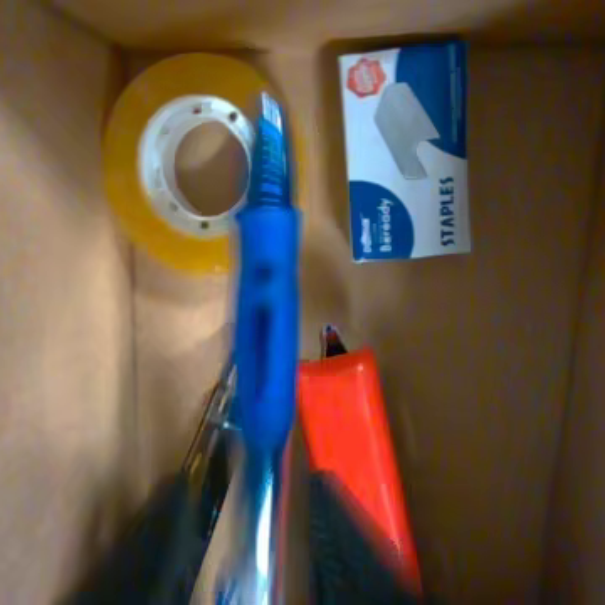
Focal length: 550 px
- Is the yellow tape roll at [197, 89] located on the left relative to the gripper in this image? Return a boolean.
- True
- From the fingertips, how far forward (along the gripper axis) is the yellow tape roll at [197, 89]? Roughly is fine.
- 0.08m
